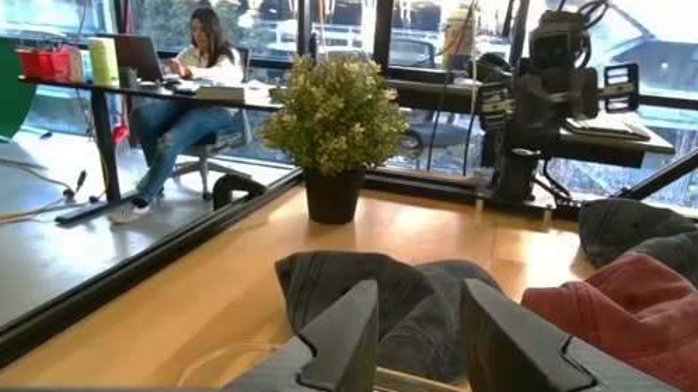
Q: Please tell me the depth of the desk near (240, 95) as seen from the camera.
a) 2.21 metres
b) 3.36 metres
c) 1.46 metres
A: a
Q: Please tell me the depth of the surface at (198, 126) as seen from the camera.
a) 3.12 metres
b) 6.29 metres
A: a
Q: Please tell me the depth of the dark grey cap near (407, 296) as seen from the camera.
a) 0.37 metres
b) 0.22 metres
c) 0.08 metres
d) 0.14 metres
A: a
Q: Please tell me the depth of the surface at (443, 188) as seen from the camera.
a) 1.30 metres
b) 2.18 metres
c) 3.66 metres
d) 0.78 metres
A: d
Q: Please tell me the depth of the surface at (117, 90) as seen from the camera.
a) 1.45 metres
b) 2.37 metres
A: b
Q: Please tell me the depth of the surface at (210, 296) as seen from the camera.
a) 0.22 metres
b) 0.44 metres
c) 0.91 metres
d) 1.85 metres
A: b
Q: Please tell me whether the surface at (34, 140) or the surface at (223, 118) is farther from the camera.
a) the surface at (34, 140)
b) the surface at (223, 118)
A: a
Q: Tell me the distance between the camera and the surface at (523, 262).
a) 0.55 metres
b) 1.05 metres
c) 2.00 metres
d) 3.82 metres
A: a
